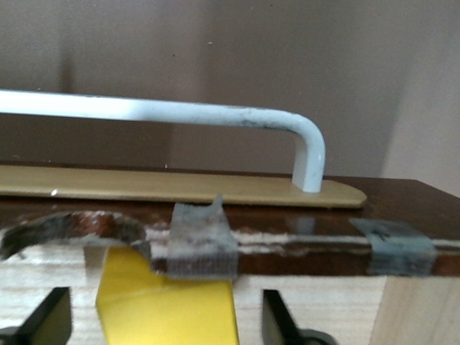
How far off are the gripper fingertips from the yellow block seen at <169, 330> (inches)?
about 0.9 inches
